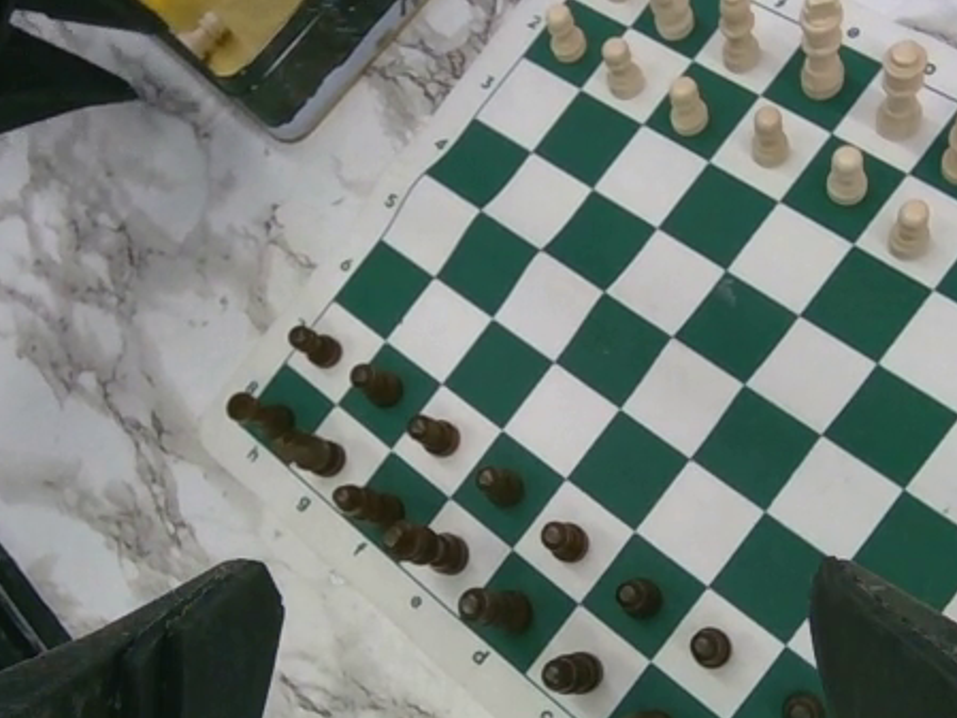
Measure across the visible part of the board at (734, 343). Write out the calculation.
True size ≈ 33.5 cm
Opposite edges: (474, 693), (953, 49)
Size in pixels = √((953 - 474)² + (693 - 49)²) = 803 px
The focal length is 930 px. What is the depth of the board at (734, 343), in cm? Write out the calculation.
Distance from the camera = focal length × true size / size in pixels = 930 × 33.5 / 803 = 38.8 cm
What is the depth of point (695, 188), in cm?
40.3
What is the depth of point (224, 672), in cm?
12.7
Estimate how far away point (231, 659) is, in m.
0.130
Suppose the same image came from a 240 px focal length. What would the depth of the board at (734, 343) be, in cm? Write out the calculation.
Distance from the camera = focal length × true size / size in pixels = 240 × 33.5 / 803 = 10.0 cm
